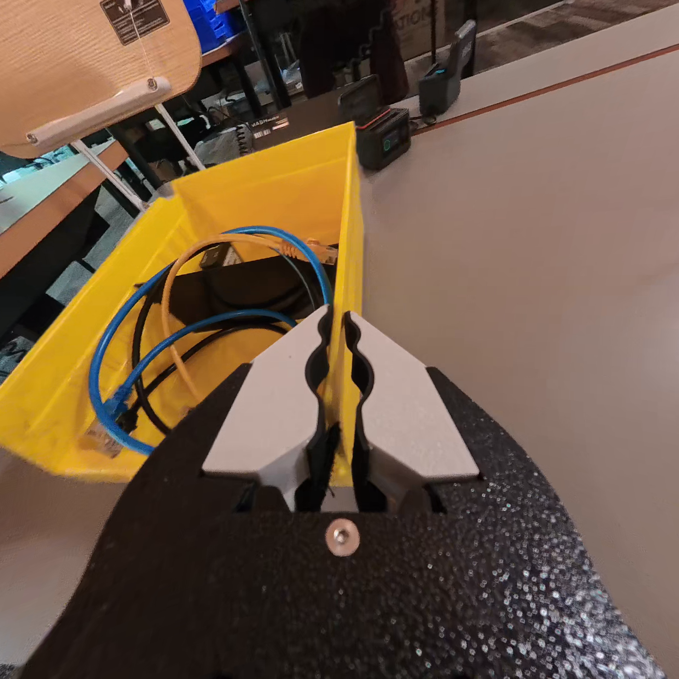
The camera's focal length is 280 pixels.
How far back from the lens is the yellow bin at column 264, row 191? The camera is 30.8 cm from the yellow bin at column 264, row 191.
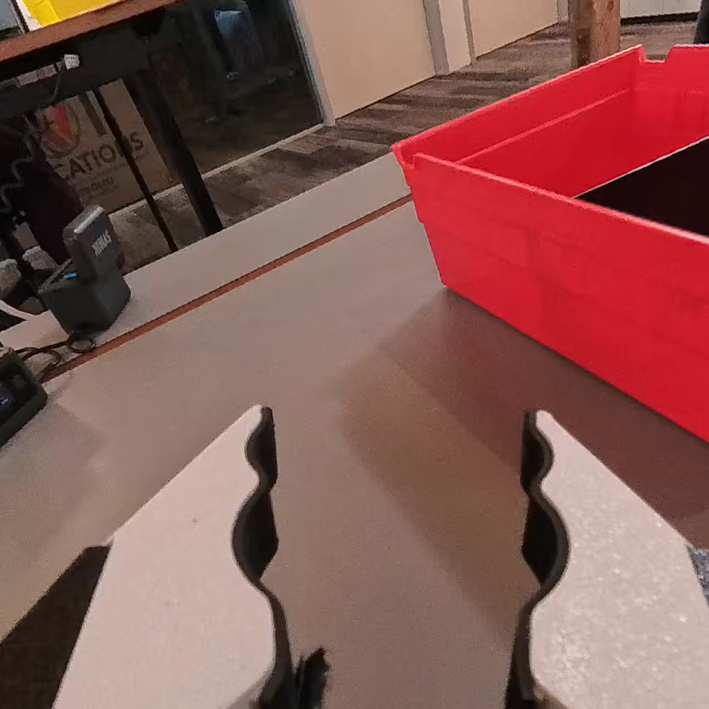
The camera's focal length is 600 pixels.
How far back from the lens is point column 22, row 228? The camera is 316.9 cm from point column 22, row 228.
